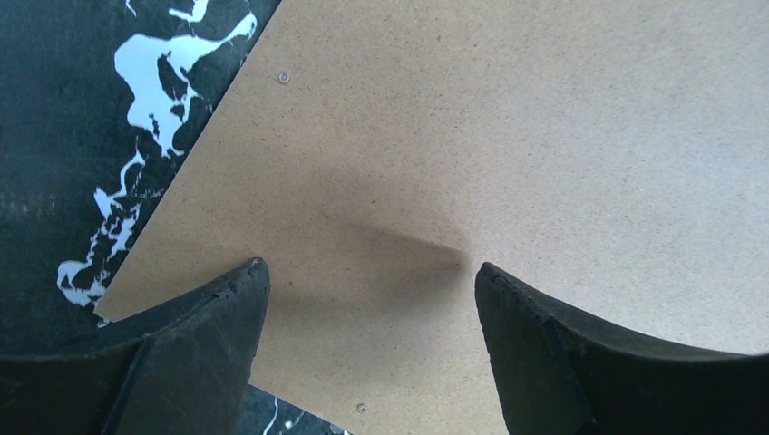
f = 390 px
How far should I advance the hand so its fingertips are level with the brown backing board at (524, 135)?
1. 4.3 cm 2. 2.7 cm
1.
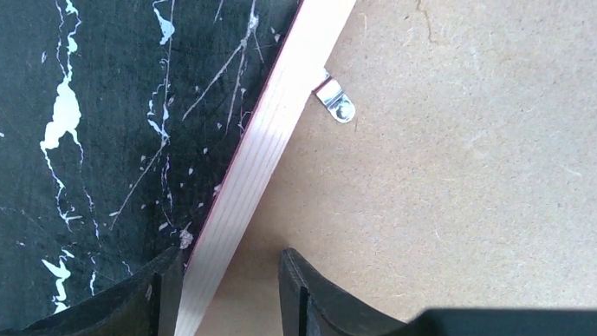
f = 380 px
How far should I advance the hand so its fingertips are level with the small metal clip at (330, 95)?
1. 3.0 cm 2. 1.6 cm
1.
